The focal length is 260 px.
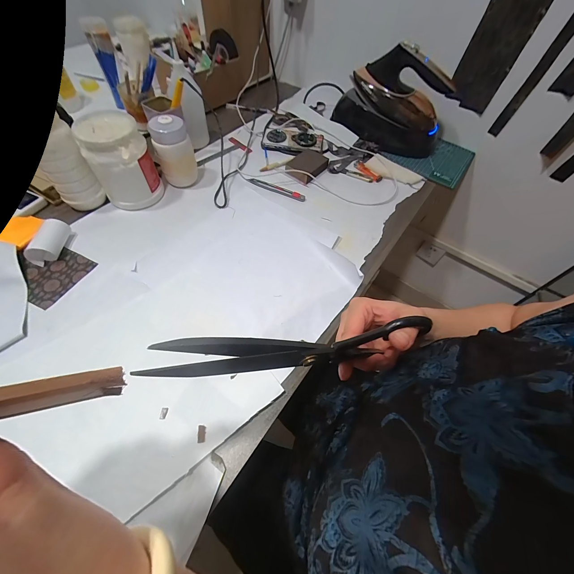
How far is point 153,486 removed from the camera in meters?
0.306

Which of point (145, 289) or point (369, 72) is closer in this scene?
point (145, 289)

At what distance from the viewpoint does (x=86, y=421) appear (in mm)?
343

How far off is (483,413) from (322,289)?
0.320 m

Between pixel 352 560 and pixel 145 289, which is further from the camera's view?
pixel 145 289

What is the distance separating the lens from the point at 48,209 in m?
0.551

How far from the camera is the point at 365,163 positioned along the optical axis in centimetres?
70.9

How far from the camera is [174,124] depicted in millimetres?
523

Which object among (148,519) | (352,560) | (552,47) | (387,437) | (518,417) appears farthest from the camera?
(552,47)

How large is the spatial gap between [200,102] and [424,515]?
0.795 m

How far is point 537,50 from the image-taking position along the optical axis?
0.539 meters

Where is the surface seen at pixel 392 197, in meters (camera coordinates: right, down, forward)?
(0.260, -0.221, 0.635)

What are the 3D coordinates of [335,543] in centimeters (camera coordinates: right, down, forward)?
(3.5, 18.7, 18.8)

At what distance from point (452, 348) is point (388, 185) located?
0.544m

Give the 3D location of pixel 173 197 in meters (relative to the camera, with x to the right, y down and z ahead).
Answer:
(-0.264, -0.208, 0.597)

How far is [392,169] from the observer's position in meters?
0.702

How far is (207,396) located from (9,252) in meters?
0.457

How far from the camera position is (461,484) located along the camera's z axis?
0.155 meters

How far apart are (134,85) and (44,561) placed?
3.180 ft

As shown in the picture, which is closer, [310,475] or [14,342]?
[310,475]

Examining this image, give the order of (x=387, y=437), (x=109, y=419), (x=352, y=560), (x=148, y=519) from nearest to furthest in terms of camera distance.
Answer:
(x=352, y=560), (x=387, y=437), (x=148, y=519), (x=109, y=419)

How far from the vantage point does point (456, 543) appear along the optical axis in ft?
0.433

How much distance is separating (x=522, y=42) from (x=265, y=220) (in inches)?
29.21
